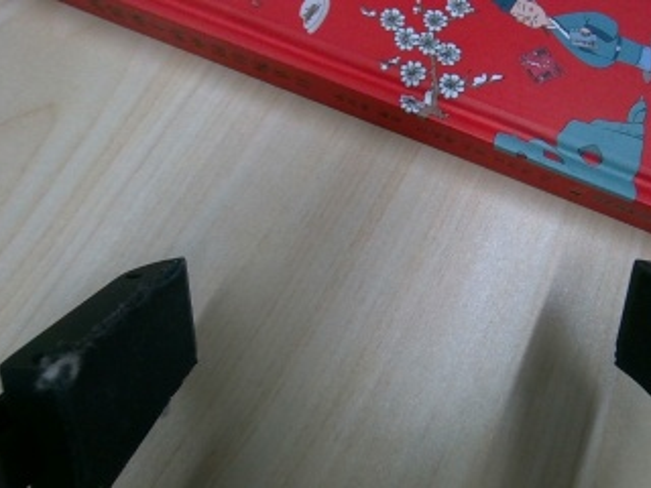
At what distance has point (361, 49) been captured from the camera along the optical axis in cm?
11.1

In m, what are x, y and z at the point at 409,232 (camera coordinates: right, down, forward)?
(0.021, -0.003, 0.108)

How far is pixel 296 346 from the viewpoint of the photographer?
0.10 meters

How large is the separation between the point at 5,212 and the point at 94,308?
6.1 centimetres

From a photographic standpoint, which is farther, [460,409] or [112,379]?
[460,409]

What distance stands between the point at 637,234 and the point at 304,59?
0.10 meters

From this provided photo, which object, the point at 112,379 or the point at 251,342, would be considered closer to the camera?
the point at 112,379

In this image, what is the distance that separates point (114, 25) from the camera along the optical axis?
0.13m

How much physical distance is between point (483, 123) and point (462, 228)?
1.05 inches

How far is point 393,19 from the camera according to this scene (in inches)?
4.50

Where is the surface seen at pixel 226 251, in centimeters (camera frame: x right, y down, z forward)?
(-2.3, 0.2, 10.6)

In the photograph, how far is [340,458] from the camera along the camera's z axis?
3.66 inches

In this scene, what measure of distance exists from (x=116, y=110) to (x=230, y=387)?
7.6cm

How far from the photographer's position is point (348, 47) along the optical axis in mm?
112

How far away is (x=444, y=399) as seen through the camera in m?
0.10

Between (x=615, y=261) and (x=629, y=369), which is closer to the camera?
(x=629, y=369)

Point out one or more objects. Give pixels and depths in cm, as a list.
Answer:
- red book (546, 92): 10.8 cm

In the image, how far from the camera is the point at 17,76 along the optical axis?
12.1cm
